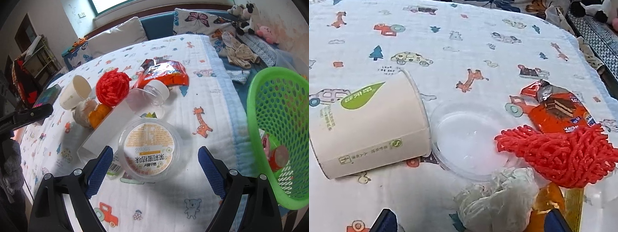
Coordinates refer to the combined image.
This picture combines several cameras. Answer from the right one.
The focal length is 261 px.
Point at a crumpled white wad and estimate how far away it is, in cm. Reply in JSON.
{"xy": [497, 208], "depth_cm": 17.0}
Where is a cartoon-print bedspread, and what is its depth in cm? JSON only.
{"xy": [309, 36], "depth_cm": 28.5}
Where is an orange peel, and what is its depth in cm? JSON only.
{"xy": [535, 226], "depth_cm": 18.9}
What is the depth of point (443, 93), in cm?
28.4
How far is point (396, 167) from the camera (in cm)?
21.7
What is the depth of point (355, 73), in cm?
26.7
